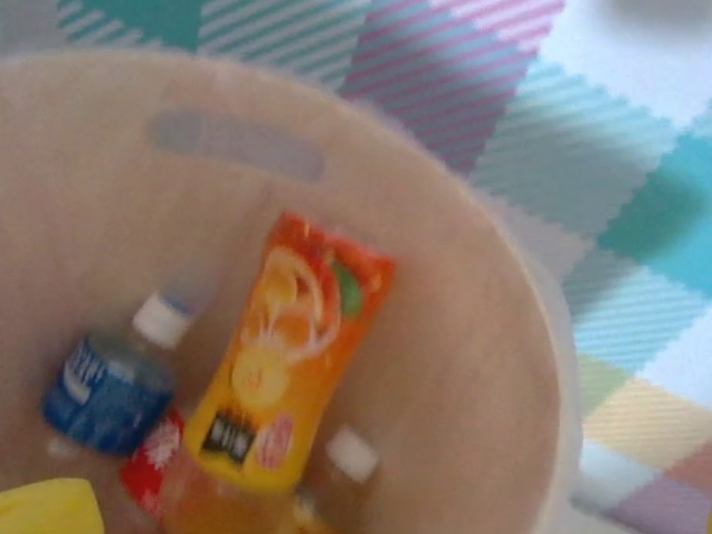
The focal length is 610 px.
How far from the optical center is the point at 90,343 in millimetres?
350

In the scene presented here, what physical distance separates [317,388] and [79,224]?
0.138 m

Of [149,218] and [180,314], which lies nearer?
[149,218]

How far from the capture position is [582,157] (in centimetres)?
33.0

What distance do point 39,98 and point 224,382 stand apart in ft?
0.466

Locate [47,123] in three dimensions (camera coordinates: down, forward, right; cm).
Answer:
(-5.9, 26.1, -12.7)

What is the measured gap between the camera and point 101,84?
0.268m

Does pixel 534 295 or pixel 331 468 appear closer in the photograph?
pixel 534 295

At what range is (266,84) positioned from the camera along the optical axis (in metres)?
0.287

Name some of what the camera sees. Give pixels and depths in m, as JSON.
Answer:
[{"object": "blue-label bottle", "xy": [106, 395], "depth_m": 0.347}, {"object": "orange bottle", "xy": [292, 356], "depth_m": 0.276}, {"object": "bin", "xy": [51, 216], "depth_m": 0.286}]

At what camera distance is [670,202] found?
0.331 metres

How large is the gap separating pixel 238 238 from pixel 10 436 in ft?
0.543

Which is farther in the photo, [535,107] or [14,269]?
[535,107]

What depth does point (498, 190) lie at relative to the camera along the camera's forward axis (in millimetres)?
360

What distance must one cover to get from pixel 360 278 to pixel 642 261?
0.193m

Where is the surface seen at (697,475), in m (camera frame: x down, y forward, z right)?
(0.171, 0.473, 0.279)

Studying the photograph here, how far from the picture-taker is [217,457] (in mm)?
281

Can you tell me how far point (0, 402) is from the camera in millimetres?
326
